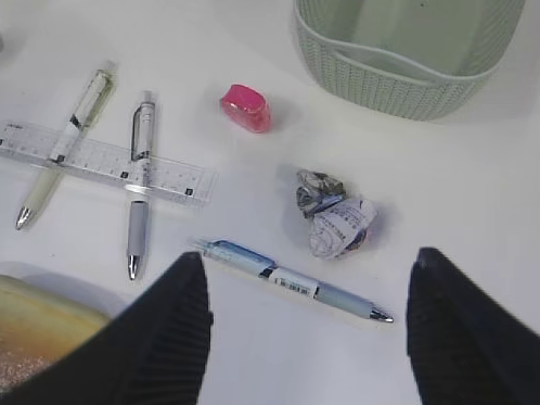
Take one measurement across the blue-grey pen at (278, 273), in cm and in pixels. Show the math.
Physical span ≈ 14.8 cm
Edges: (196, 241), (393, 319)
Apparent span = sqrt((393 - 196)^2 + (319 - 241)^2) = 212 px
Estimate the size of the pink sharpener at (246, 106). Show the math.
Physical span ≈ 3.9 cm
Edges: (226, 93), (269, 122)
Apparent span = sqrt((269 - 226)^2 + (122 - 93)^2) = 52 px
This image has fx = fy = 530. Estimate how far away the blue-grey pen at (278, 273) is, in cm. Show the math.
Depth = focal length * physical span / apparent span = 530 * 14.8 / 212 = 37.0 cm
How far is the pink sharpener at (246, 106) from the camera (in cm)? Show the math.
Depth = focal length * physical span / apparent span = 530 * 3.9 / 52 = 39.8 cm
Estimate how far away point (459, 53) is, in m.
0.451
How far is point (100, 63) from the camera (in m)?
0.445
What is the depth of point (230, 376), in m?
0.351
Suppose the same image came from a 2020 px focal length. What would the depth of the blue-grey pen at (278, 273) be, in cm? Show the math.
Depth = focal length * physical span / apparent span = 2020 * 14.8 / 212 = 141.0 cm
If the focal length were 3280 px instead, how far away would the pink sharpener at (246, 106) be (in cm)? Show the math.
Depth = focal length * physical span / apparent span = 3280 * 3.9 / 52 = 246.0 cm
